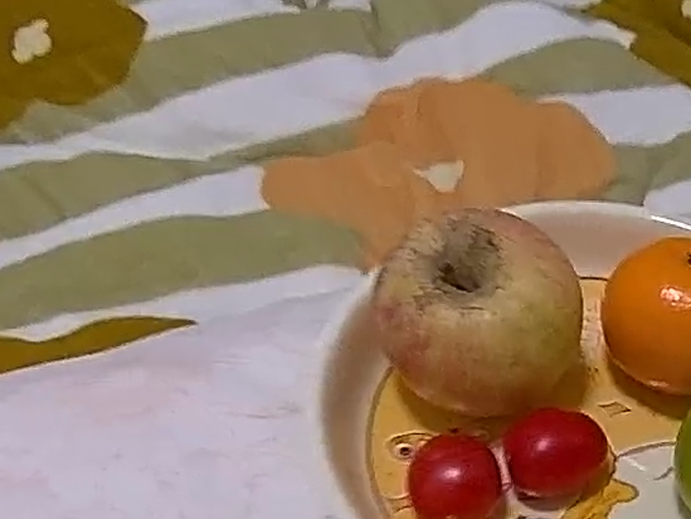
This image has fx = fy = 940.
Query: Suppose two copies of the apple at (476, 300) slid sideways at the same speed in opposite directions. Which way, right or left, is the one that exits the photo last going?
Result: left
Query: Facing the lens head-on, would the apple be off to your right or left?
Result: left
